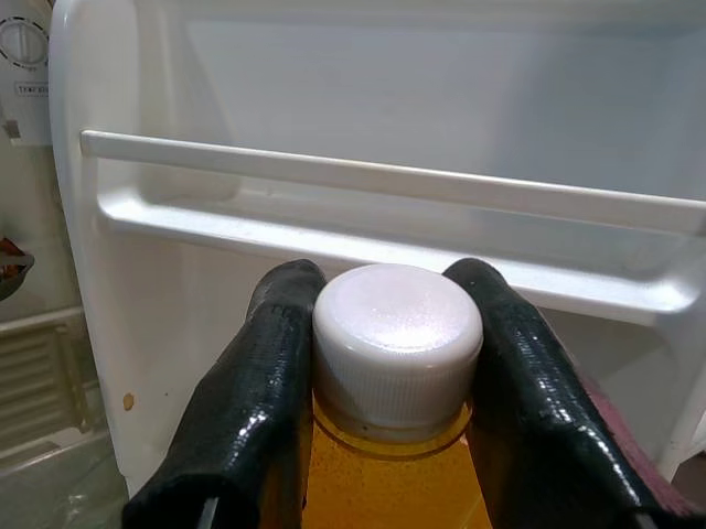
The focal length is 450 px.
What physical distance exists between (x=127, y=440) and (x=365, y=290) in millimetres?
348

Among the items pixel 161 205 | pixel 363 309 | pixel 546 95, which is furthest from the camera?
pixel 161 205

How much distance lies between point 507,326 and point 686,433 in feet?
0.722

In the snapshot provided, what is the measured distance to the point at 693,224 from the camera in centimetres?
18.3

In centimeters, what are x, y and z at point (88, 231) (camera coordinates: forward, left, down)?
(27.7, 16.2, -1.7)

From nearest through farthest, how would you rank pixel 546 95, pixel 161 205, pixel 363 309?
pixel 363 309 → pixel 546 95 → pixel 161 205

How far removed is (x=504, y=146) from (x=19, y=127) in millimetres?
413

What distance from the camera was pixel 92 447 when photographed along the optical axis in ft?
1.836

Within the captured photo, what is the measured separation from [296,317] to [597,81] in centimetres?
22.3

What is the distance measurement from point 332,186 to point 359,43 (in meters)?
0.090

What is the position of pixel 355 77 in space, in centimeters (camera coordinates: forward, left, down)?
(25.9, -0.2, -10.5)

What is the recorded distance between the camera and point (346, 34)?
0.253 meters

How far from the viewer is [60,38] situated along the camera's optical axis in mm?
242

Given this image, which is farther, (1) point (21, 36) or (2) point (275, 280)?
(1) point (21, 36)

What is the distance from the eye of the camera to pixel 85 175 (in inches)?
10.49

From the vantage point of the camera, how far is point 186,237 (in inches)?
10.89

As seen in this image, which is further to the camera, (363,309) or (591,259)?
(591,259)

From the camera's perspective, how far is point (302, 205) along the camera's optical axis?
30.2 cm

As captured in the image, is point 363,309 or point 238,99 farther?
point 238,99

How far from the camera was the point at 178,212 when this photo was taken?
11.53 inches

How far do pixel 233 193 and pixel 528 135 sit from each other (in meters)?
0.195

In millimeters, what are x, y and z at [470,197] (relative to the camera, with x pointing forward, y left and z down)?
(207, -55, -28)

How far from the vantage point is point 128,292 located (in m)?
0.314
